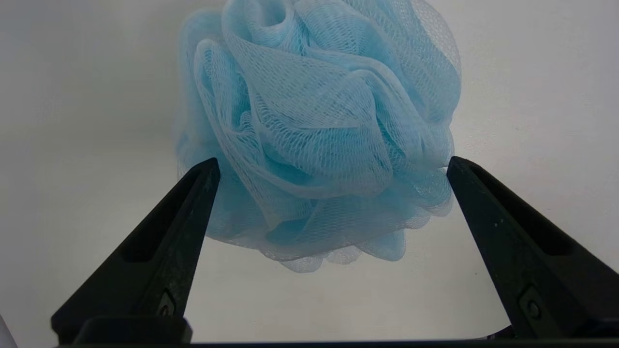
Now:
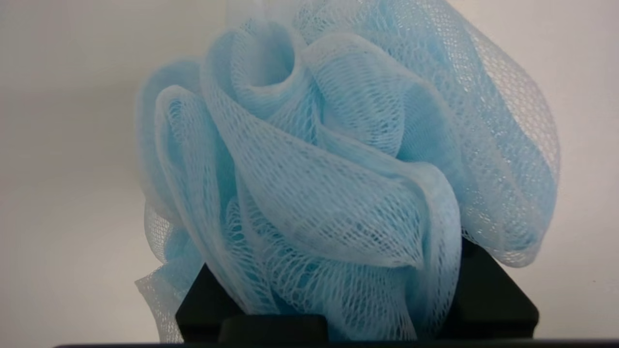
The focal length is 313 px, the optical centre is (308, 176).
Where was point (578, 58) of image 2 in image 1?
[521, 13]
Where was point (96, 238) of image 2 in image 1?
[129, 168]
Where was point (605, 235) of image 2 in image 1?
[558, 169]
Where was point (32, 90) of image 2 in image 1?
[88, 38]
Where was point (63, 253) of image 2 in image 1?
[100, 181]
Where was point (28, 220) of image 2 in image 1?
[75, 151]
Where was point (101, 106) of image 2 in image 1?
[141, 51]
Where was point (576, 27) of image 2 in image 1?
out of view
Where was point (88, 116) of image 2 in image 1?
[130, 60]
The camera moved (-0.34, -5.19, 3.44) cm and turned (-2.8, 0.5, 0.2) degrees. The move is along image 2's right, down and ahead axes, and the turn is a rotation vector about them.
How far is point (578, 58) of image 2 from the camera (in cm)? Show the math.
Same point in image 1: (521, 13)
Lens distortion: small
Corrected for the turn = (521, 13) rotated by (2.8, -0.5, -0.2) degrees = (522, -7)
Shift in y = -7 - 58 = -65 px
Pixels from centre = -7 - 176 = -183 px
Depth = (focal length * move down - pixels from centre * move ahead) / shift = (313 * (-5.19) - (-183) * 3.44) / (-65) = (-1624.47 - (-629.52)) / (-65) = -994.95 / (-65) = 15.3 cm
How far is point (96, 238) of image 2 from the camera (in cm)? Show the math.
Same point in image 1: (129, 168)
Lens distortion: small
Corrected for the turn = (129, 168) rotated by (2.8, -0.5, -0.2) degrees = (125, 153)
Shift in y = 153 - 238 = -85 px
Pixels from centre = 153 - 176 = -23 px
Depth = (focal length * move down - pixels from centre * move ahead) / shift = (313 * (-5.19) - (-23) * 3.44) / (-85) = (-1624.47 - (-79.12)) / (-85) = -1545.35 / (-85) = 18.2 cm
